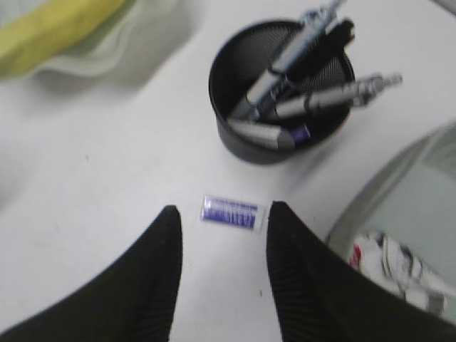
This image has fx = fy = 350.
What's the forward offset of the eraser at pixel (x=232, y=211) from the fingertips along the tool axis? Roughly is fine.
5 inches
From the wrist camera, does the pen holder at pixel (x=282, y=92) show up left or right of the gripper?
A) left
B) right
B
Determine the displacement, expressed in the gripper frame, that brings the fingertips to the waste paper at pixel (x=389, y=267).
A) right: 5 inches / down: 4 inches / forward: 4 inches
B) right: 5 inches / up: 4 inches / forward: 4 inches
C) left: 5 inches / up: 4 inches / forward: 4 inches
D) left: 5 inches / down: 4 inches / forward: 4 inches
A
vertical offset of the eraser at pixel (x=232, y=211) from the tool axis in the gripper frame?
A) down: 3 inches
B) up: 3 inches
A
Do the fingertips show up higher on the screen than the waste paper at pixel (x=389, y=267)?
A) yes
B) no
A
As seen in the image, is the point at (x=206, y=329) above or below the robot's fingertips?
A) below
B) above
A
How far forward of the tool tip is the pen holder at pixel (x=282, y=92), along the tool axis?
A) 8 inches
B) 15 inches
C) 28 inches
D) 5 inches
D
